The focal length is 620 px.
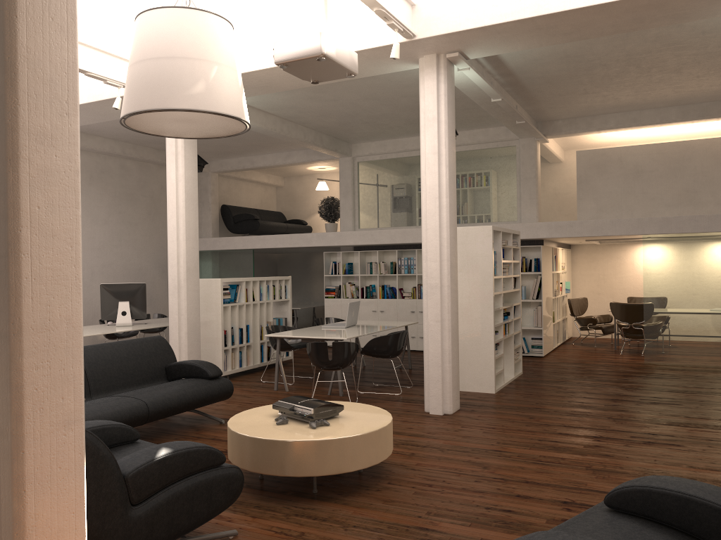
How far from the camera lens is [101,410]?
668 cm

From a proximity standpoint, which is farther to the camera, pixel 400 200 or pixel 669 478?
pixel 400 200

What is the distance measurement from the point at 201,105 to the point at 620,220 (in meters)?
9.44

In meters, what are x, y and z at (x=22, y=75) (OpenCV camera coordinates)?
(-1.62, -0.93, 2.99)

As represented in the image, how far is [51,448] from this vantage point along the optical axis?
10.2 feet

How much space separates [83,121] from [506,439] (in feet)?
32.3

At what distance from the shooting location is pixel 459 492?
5.65 metres

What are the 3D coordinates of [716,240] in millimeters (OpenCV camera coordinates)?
(6997, -574, 12275)

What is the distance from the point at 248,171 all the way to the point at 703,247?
1338cm

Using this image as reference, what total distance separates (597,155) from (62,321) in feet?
43.8

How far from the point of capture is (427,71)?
8664mm

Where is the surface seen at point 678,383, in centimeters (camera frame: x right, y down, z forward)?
(540, 193, 1061)

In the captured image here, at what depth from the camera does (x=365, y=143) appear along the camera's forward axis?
16.2 metres

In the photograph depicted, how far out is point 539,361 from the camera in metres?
13.3

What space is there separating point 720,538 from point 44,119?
404cm

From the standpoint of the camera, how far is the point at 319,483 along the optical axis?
19.5 feet

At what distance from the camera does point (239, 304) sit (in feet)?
39.3

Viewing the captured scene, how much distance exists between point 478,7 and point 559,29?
3.52 ft

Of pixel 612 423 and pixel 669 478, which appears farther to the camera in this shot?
pixel 612 423

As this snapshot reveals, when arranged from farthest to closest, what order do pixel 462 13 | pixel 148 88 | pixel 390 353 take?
pixel 390 353, pixel 462 13, pixel 148 88

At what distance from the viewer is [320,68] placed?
6051mm

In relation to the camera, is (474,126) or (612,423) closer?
(612,423)

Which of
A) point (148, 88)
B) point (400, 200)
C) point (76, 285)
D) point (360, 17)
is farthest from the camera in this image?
point (400, 200)
